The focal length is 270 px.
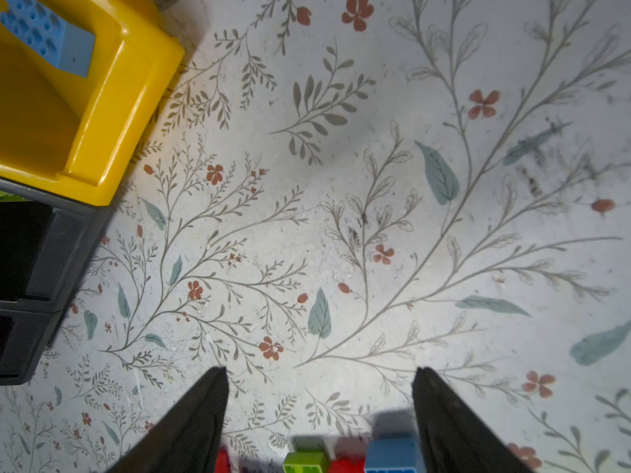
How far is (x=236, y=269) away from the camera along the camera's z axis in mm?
200

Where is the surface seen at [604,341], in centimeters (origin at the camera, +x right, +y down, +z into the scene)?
(14.3, 4.8, 12.7)

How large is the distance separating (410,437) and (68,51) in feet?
1.140

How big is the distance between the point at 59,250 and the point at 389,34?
26.8cm

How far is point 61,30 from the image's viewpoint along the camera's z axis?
0.188 meters

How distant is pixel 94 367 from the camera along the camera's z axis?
0.290 metres

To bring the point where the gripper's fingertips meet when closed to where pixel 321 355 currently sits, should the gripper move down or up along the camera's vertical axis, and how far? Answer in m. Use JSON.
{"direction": "down", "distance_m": 0.029}

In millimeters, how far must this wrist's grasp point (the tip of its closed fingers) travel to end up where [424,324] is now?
87

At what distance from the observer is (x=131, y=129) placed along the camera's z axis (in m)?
0.171

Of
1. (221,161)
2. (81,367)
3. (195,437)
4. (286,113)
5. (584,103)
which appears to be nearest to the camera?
(195,437)

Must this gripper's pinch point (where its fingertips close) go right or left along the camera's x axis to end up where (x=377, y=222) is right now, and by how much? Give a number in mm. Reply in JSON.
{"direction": "right", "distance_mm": 33}

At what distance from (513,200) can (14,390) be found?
0.590 metres

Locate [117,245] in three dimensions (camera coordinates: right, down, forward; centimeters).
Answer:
(-17.7, 0.7, 24.3)

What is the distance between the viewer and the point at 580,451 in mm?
139

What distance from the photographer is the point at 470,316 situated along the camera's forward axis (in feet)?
0.483

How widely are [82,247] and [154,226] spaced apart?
53 mm

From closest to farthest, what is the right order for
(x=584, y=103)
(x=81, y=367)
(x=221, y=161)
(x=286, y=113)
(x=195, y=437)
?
1. (x=195, y=437)
2. (x=584, y=103)
3. (x=286, y=113)
4. (x=221, y=161)
5. (x=81, y=367)

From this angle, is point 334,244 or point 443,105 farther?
point 334,244

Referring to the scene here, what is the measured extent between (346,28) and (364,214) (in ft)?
0.314

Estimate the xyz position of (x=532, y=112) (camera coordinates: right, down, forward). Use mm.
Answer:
(103, -55, 121)

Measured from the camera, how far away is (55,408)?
1.100ft

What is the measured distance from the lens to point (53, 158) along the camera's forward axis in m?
0.182

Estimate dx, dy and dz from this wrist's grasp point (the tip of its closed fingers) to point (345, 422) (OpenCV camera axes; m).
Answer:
(0.018, 0.074, 0.094)

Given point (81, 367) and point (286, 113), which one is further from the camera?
point (81, 367)

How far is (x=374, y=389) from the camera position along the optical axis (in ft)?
0.582

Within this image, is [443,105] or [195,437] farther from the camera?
[443,105]

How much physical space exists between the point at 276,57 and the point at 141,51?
0.073 meters
